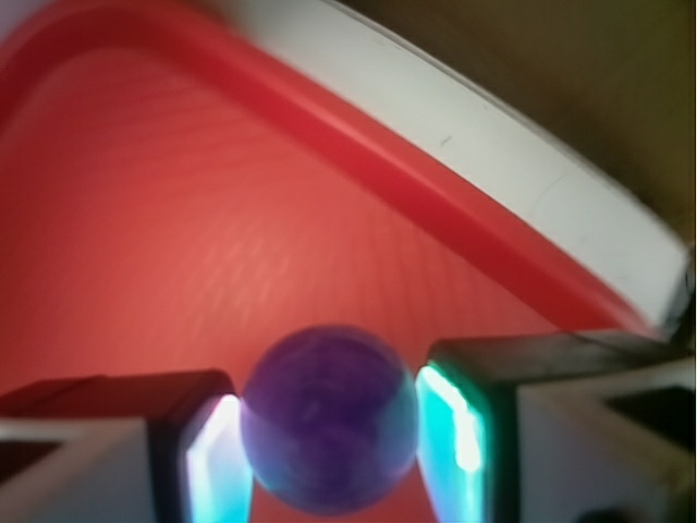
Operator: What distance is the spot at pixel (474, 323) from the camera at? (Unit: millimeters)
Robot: 134 millimeters
